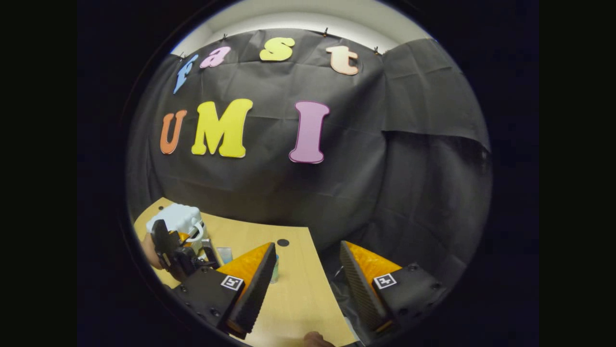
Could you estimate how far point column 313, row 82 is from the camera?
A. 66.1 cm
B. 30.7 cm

A. 66.1 cm

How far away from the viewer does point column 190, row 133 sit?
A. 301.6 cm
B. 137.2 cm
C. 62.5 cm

C. 62.5 cm

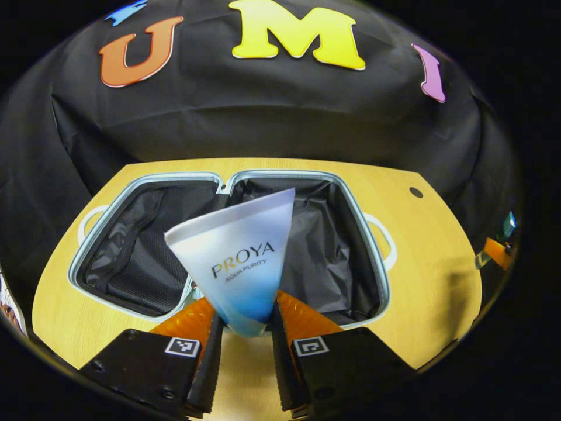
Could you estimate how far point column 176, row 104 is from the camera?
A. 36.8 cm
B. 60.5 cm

A. 36.8 cm

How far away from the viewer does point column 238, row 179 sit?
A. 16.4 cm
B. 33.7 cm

B. 33.7 cm

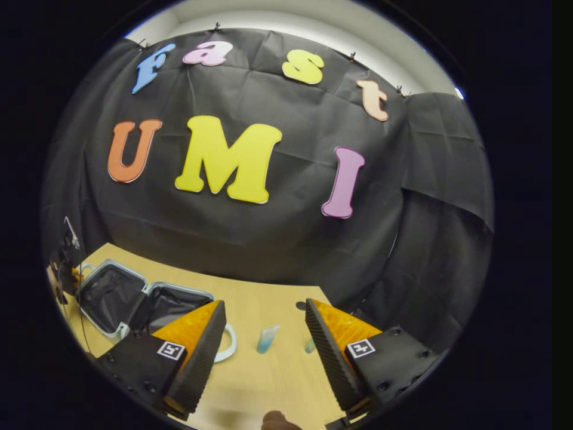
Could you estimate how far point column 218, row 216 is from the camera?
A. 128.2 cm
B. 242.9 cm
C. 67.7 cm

C. 67.7 cm

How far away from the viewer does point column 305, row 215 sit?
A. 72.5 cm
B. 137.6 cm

A. 72.5 cm

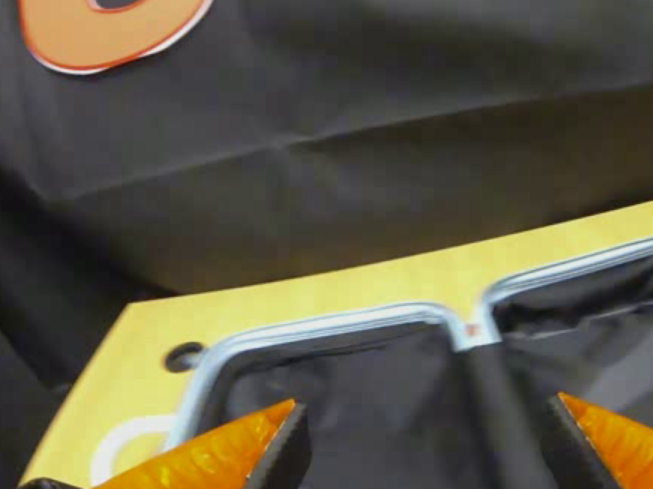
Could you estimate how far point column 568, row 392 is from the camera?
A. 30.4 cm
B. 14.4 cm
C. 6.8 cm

A. 30.4 cm

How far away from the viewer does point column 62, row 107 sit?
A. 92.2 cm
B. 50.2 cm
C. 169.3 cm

B. 50.2 cm

